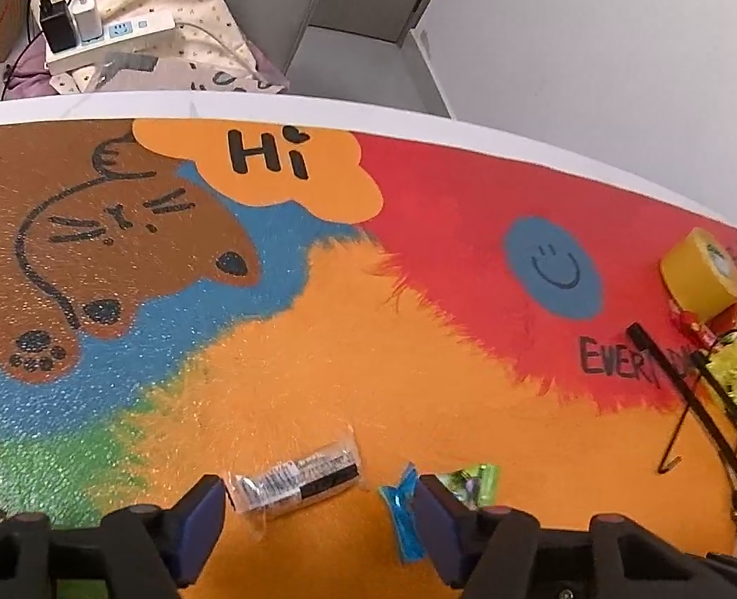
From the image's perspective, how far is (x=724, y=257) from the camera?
1.420 ft

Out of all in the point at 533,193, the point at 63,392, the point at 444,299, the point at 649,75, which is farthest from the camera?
the point at 649,75

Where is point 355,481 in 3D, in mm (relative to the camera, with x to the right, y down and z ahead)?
(-5, 83, 229)

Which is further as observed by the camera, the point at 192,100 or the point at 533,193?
the point at 533,193

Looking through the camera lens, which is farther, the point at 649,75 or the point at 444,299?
the point at 649,75

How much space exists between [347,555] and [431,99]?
171.9cm

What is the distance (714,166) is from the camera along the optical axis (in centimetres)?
77.8

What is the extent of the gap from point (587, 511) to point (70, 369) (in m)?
0.30

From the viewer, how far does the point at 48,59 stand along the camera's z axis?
22.86 inches

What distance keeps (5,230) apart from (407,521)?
0.866ft

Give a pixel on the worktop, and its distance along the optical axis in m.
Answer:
[395, 385], 0.279 m

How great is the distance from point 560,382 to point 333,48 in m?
1.75

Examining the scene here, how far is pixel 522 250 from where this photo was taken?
1.236 ft

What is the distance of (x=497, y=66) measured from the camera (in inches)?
54.80

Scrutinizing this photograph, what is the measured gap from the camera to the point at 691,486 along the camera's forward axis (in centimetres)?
33.4

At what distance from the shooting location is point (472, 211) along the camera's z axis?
0.38 metres

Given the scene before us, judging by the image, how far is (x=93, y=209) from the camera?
26.4 cm

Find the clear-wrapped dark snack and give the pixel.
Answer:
(299, 481)

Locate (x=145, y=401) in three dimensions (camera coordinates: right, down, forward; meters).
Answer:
(-0.104, 0.046, 0.225)
